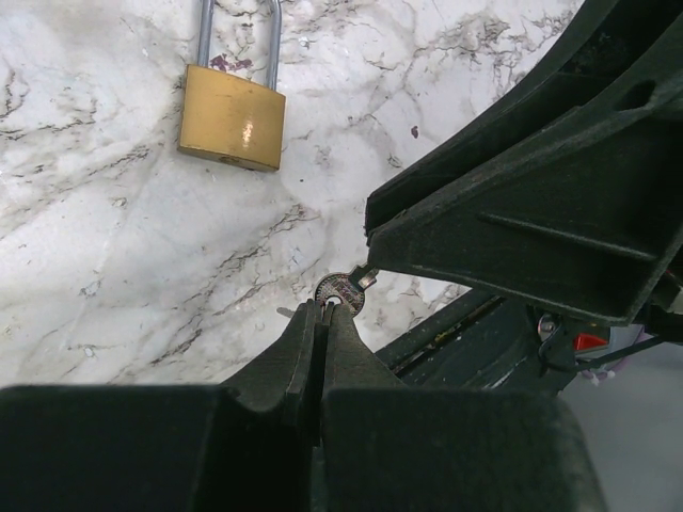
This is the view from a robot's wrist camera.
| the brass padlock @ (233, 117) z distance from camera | 8.9 inches. |
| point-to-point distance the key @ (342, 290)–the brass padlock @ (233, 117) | 5.2 inches. |
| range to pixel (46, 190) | 7.6 inches. |
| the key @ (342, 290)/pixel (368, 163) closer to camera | The key @ (342, 290). |
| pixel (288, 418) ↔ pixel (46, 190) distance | 7.6 inches. |
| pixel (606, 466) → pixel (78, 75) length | 24.6 inches. |
